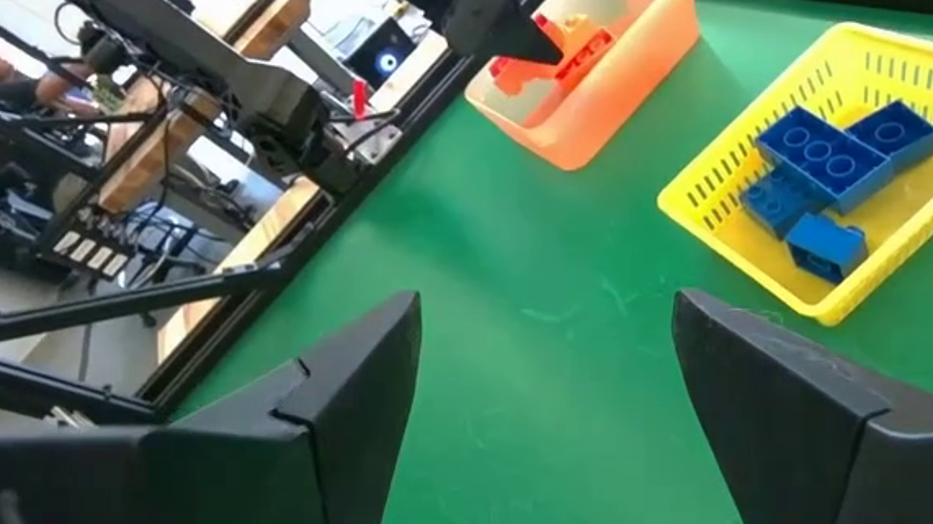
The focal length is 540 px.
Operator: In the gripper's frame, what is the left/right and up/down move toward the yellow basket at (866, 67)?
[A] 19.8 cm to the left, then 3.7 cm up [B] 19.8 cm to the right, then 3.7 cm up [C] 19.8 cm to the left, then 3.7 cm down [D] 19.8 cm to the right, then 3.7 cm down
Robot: B
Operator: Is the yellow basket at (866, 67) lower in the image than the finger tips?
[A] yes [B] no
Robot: B
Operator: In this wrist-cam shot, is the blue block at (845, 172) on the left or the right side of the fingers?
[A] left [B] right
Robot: B
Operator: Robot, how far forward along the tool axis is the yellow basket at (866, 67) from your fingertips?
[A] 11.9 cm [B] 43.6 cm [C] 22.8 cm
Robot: C
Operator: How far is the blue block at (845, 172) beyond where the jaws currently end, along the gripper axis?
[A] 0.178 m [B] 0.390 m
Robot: A
